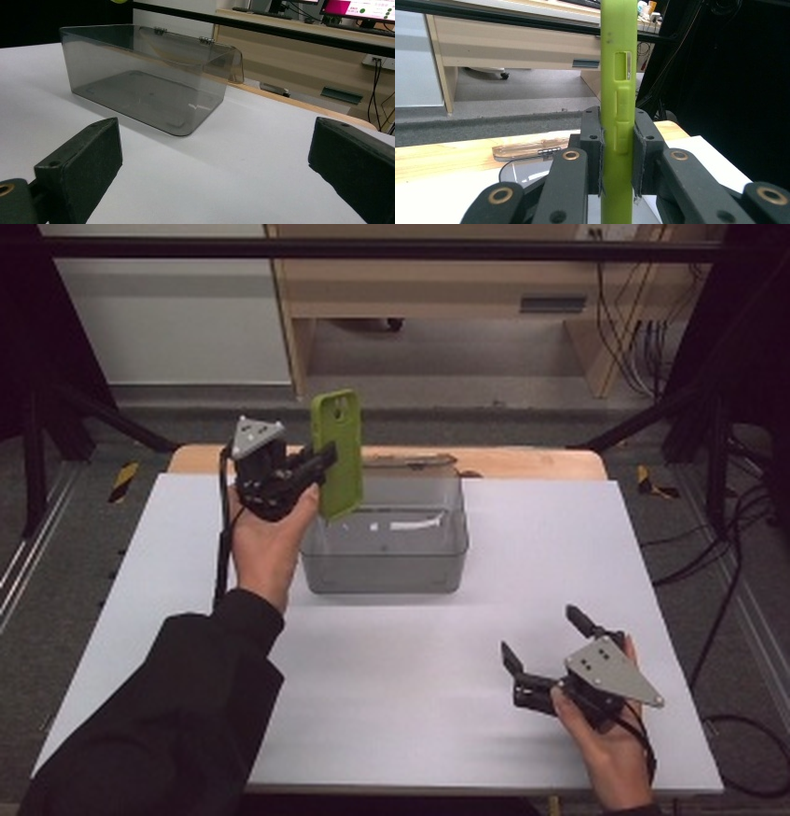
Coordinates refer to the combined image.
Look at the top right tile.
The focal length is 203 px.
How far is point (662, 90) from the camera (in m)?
1.478
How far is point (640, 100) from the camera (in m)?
1.604
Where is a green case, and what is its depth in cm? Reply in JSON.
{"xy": [617, 94], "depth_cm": 8.8}
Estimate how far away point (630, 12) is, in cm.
8.2
